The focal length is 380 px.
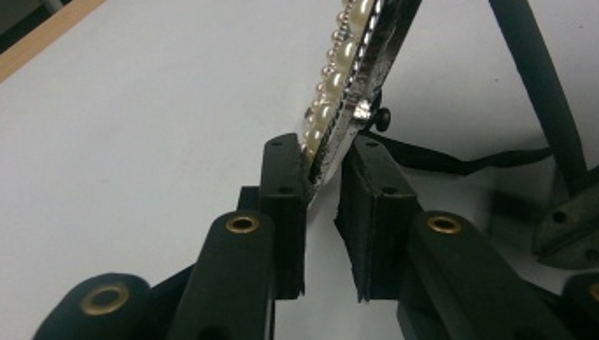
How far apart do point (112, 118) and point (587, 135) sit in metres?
0.263

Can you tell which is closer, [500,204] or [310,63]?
[500,204]

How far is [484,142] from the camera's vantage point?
17.9cm

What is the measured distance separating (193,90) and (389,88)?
0.411 ft

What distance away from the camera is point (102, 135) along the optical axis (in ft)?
0.780

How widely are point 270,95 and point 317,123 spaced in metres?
0.141

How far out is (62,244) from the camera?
0.186m

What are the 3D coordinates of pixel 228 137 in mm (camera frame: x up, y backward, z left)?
(18, -214, 40)

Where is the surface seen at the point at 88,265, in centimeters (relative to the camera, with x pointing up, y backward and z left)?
(-4.5, -17.5, 9.9)

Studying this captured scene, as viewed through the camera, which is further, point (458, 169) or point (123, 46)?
point (123, 46)

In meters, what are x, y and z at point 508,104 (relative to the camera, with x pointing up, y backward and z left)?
(0.033, -0.191, -0.104)

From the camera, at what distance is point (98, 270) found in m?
0.172

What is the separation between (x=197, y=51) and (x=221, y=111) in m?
0.078

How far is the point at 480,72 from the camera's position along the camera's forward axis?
8.26 inches

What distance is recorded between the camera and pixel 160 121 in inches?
9.29

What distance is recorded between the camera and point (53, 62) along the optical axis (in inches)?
12.49

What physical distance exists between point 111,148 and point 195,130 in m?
0.054

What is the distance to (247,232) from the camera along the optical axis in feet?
0.243

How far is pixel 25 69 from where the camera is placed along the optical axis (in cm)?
32.0

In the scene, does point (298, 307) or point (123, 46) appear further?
point (123, 46)

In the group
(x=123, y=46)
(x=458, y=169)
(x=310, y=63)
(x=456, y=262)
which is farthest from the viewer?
(x=123, y=46)

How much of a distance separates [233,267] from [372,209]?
0.032 m

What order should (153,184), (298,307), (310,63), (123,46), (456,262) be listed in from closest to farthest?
(456,262)
(298,307)
(153,184)
(310,63)
(123,46)
